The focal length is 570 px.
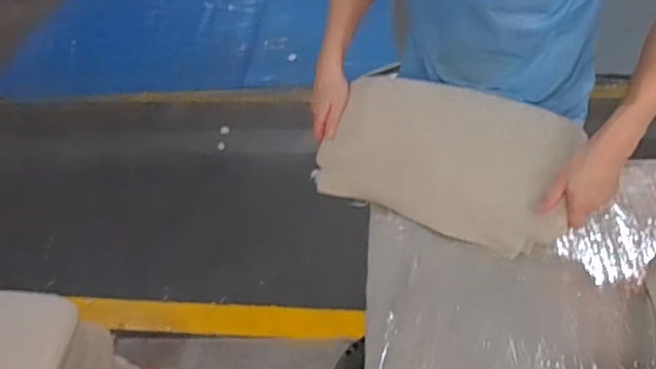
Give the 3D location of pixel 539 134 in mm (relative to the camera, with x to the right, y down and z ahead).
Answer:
(339, -80, 907)

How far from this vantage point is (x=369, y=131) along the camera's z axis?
1033mm

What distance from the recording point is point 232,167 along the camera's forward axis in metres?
2.26

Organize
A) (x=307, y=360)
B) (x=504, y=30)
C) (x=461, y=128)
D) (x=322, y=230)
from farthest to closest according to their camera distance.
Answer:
(x=322, y=230)
(x=307, y=360)
(x=461, y=128)
(x=504, y=30)

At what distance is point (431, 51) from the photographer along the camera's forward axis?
3.339 feet

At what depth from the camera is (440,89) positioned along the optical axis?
39.24 inches

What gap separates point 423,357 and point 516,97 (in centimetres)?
45.4

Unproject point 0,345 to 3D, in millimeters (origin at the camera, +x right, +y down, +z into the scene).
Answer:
(-662, 325, 1145)

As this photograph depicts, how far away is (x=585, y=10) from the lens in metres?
0.88

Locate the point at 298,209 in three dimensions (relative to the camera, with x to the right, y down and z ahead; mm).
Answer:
(-105, 88, 2024)

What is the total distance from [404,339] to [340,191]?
0.31 m

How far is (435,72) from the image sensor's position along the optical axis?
1.03 meters

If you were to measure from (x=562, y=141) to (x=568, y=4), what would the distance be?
206 millimetres

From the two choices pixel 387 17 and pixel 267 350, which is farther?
pixel 267 350

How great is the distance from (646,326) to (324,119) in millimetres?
608

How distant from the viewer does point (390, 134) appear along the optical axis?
102.5 cm

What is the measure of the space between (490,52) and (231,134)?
6.007ft

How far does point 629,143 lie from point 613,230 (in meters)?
0.20

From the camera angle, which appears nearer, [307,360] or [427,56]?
[427,56]

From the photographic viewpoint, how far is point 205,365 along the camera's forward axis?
169.0 centimetres

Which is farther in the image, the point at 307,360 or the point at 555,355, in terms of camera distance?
the point at 307,360

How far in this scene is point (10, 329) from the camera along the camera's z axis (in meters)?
1.15

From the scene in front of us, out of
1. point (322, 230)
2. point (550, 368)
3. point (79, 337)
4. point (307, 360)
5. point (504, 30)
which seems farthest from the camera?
point (322, 230)
